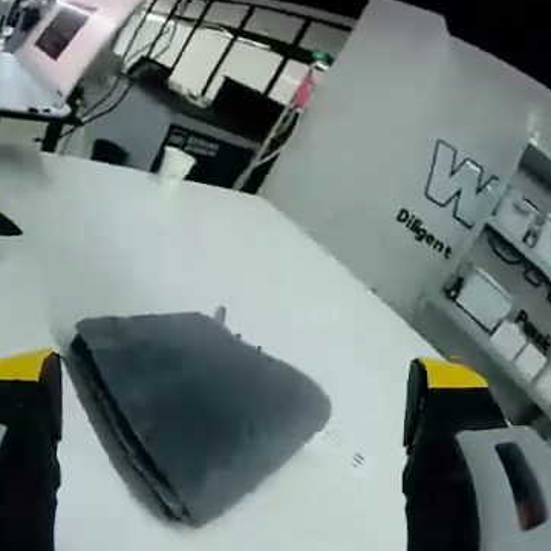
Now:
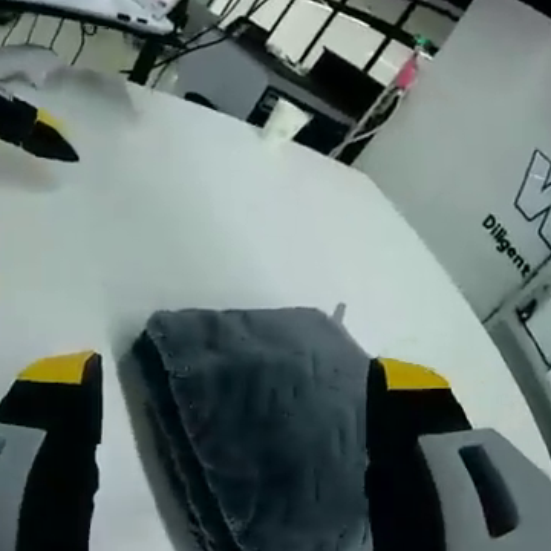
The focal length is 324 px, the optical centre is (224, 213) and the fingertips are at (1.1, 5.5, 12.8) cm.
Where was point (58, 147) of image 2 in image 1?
[8, 227]
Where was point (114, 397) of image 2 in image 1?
[68, 389]
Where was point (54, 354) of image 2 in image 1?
[11, 354]
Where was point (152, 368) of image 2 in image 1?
[85, 357]
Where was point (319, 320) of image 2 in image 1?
[201, 320]
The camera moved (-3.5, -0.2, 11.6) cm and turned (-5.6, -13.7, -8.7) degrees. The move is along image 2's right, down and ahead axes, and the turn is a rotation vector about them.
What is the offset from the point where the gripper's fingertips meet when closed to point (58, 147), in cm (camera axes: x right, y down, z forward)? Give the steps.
In image 1: (8, 227)
Lens distortion: too large to triangulate
Depth by eye ≈ 21.6 cm
Right of the camera ≈ -12.4 cm
Down from the camera ≈ -4.9 cm
From the fingertips = (right, down, depth) − fingertips = (-12.4, -4.9, 21.6) − (1.1, 5.5, 12.8) = (-13.5, -10.4, 8.8) cm
Is that point where the fingertips would close? no
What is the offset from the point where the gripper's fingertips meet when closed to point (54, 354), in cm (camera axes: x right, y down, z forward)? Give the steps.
In image 1: (11, 354)
Lens distortion: too large to triangulate
Depth by eye ≈ 15.1 cm
Right of the camera ≈ -9.5 cm
Down from the camera ≈ 7.9 cm
From the fingertips = (right, down, depth) − fingertips = (-9.5, 7.9, 15.1) − (1.1, 5.5, 12.8) = (-10.6, 2.4, 2.3) cm
Is that point where the fingertips would close? no
